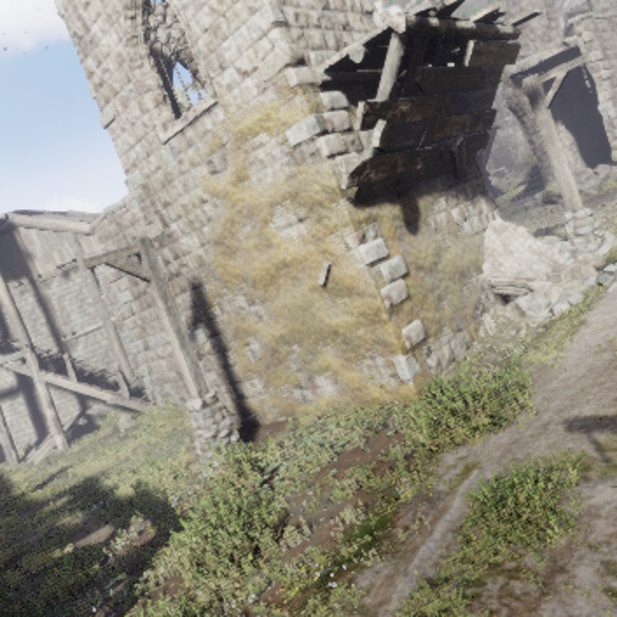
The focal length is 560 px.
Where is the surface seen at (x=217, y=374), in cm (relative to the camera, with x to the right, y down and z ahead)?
(-230, 164, 1399)

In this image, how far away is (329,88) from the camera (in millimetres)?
10425

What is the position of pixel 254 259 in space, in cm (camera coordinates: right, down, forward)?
(-117, -106, 1184)

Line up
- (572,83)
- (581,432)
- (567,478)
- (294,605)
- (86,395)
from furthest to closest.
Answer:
(572,83) → (86,395) → (581,432) → (294,605) → (567,478)

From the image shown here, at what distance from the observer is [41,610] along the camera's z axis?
9140mm

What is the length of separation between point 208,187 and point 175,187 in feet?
3.82

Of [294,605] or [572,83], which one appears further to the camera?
[572,83]

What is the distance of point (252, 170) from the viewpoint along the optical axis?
11.1 meters

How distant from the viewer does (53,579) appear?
9426mm

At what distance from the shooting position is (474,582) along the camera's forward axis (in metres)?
5.36

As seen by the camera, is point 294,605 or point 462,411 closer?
point 294,605

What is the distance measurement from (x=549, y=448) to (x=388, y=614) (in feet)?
9.69

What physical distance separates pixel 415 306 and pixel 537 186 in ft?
81.4

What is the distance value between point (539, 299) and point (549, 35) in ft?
74.6

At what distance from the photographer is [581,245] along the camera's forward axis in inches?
567

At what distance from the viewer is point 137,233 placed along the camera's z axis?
16497 millimetres

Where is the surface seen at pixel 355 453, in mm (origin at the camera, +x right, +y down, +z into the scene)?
(769, 2407, 9483)

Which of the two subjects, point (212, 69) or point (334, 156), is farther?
point (212, 69)

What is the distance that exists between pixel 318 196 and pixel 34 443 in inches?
821

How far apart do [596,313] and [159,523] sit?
9.09m

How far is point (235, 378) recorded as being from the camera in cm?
1359

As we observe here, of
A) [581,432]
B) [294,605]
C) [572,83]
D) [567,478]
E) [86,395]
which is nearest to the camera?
[567,478]

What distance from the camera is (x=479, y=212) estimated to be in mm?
13757
